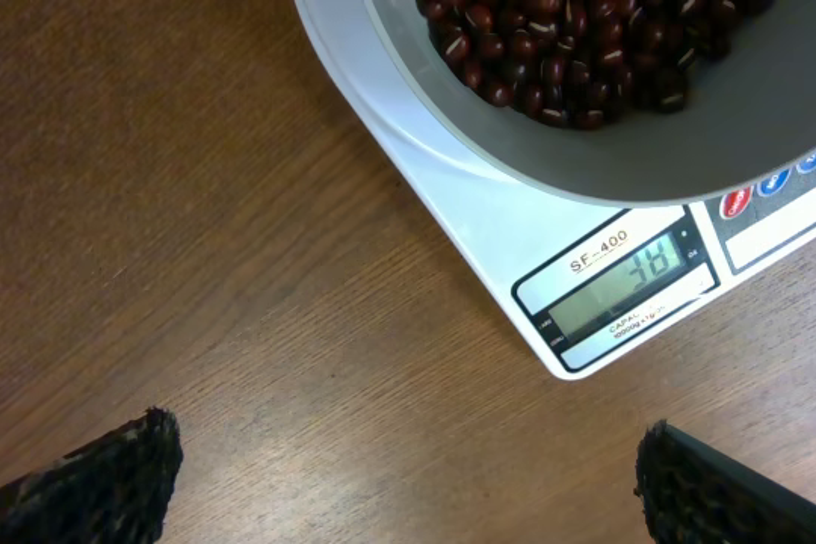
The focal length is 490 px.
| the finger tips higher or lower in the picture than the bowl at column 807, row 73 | Lower. |
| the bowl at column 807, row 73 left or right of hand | Right. |
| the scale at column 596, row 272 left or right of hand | Right. |
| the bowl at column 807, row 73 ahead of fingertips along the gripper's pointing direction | 2 in. |
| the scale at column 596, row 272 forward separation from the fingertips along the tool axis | 4 in. |
